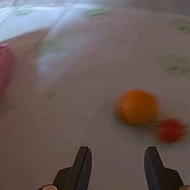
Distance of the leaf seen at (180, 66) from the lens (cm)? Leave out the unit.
26.4
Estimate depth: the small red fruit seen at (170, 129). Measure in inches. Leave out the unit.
7.7
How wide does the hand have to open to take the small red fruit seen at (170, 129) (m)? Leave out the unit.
0.031
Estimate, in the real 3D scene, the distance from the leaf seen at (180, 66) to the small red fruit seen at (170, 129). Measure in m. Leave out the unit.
0.107
